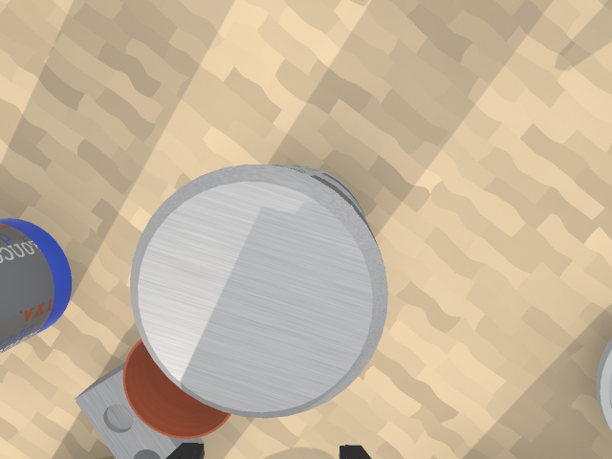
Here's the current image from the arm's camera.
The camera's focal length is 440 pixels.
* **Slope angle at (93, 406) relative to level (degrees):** 0
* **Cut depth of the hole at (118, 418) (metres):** 0.003
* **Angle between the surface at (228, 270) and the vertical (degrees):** 90
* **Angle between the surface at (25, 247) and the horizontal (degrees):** 90
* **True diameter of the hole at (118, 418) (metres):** 0.016
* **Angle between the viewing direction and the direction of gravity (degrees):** 9
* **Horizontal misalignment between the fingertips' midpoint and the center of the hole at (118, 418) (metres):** 0.101
